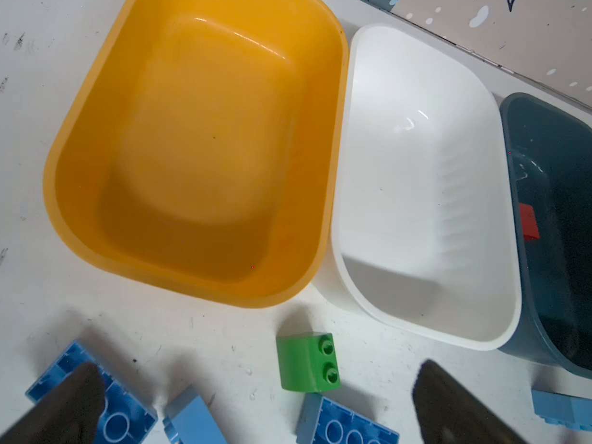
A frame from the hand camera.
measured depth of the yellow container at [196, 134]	25.3 cm
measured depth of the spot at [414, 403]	10.5 cm
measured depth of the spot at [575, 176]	40.9 cm
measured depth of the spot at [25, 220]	19.2 cm
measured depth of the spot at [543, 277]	39.0 cm
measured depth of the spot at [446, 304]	31.0 cm
